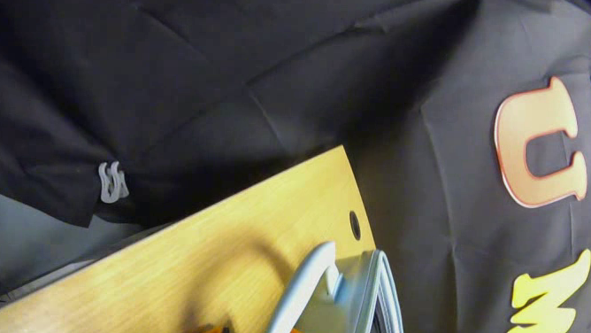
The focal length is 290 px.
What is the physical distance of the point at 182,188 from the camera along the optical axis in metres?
0.637

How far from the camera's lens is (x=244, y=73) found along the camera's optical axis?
48.9 cm

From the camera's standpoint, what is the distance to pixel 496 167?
46.5 cm

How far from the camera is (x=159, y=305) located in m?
0.097

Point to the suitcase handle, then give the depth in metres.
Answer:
(284, 314), 0.102 metres

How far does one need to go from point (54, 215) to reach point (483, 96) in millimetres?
1013

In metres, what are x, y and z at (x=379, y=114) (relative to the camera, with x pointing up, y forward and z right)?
(0.119, 0.528, 0.164)

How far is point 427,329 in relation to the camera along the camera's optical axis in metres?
0.541

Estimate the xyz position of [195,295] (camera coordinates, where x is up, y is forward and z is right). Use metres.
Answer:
(-0.071, 0.117, -0.049)

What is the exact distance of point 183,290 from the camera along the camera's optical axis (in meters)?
0.113

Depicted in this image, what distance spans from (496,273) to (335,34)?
2.122 feet

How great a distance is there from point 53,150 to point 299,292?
60.8 cm

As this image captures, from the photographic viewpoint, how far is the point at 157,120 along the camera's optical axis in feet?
1.682

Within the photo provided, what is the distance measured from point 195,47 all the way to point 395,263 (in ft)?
2.024

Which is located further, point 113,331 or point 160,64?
point 160,64

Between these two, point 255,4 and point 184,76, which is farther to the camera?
point 184,76

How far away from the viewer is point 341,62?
0.498 meters

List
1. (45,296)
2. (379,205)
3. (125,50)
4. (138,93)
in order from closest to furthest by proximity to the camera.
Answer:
1. (45,296)
2. (125,50)
3. (138,93)
4. (379,205)
